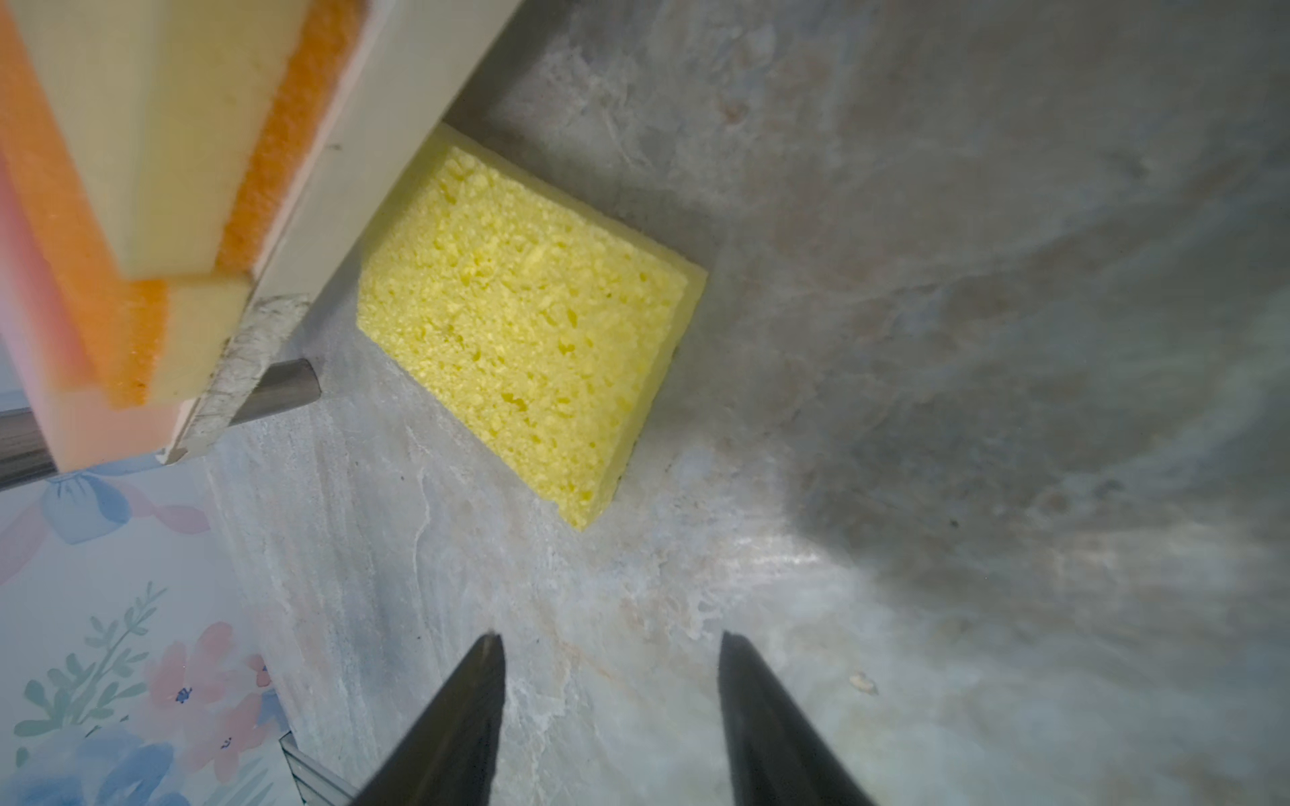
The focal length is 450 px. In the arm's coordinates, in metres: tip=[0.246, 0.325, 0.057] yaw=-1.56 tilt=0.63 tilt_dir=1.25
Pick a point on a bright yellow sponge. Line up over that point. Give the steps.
Bright yellow sponge: pixel (531, 309)
Going straight down, the gripper lands at: (709, 553)
Offset right in the picture: about -0.049 m
Offset up in the picture: about 0.064 m
Picture right, in the arm's axes = (cos(yaw), sin(yaw)) = (cos(-1.56), sin(-1.56)) = (0.011, -1.000)
Picture up, in the arm's axes = (-sin(yaw), cos(yaw)) = (1.000, 0.011)
Move = offset right * picture right + offset up * picture up = -0.049 * (0.011, -1.000) + 0.064 * (1.000, 0.011) = (0.063, 0.050) m
Goal = tip + move = (0.246, 0.325) + (0.063, 0.050) = (0.309, 0.375) m
Distance to move = sqrt(0.063^2 + 0.050^2) = 0.080 m
Already lined up (within 0.02 m)? 0.080 >= 0.02, so no
